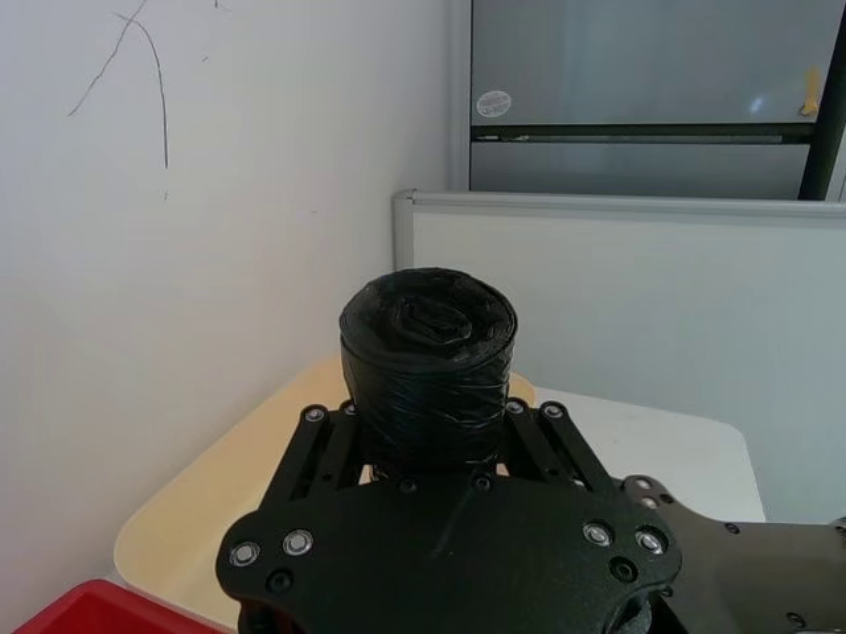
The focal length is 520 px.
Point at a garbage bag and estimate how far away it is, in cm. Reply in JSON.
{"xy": [427, 357], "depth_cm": 13.4}
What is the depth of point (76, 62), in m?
0.343
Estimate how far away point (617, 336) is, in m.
0.794
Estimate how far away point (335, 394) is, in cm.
67.5
